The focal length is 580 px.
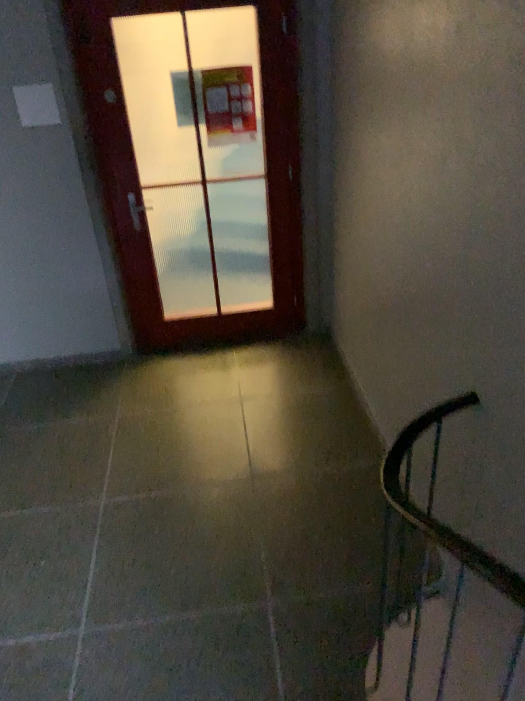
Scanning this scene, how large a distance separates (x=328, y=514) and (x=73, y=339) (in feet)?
7.00

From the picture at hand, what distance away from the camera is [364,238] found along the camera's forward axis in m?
2.87

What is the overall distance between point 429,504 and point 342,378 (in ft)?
5.17

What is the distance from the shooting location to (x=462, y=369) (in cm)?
189

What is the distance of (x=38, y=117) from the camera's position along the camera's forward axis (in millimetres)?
3125

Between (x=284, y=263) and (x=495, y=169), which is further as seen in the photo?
(x=284, y=263)

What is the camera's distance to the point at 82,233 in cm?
350

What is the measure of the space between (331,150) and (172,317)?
149 cm

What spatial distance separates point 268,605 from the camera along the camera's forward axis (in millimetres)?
2244

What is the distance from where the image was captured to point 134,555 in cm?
249

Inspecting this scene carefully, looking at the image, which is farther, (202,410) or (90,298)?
(90,298)

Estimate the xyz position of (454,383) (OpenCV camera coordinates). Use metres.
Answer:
(0.65, 0.14, 1.97)

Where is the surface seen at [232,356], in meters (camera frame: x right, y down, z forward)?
(-0.19, 0.09, 3.85)

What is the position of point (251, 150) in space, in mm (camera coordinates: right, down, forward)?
(-58, -1138, 3434)

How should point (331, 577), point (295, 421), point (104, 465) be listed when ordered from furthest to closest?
point (295, 421) > point (104, 465) > point (331, 577)

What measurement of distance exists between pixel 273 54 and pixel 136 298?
168cm

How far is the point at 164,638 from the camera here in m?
2.16

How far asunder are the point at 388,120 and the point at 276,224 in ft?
4.66

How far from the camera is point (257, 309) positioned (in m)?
3.95

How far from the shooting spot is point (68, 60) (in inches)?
120

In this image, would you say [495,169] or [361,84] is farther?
[361,84]

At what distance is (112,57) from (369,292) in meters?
1.85

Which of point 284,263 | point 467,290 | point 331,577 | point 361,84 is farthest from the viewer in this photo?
point 284,263
